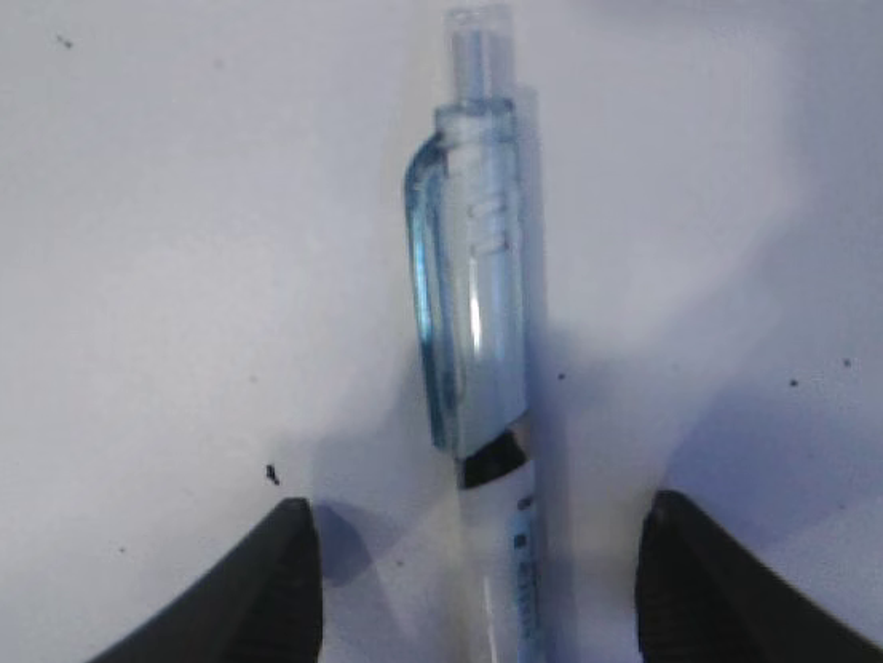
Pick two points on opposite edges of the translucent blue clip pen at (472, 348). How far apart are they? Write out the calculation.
Real span: about 1.5 cm
Edges: (418, 351), (525, 346)
Apparent span = sqrt((525 - 418)^2 + (351 - 346)^2) = 107 px
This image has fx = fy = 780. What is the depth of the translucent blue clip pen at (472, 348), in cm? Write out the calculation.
Distance = focal length * real span / apparent span = 780 * 1.5 / 107 = 10.9 cm
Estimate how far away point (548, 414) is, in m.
0.119
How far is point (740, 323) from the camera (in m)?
0.114
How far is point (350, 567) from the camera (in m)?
0.127
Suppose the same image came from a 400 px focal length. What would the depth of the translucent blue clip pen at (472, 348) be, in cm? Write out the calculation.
Distance = focal length * real span / apparent span = 400 * 1.5 / 107 = 5.6 cm
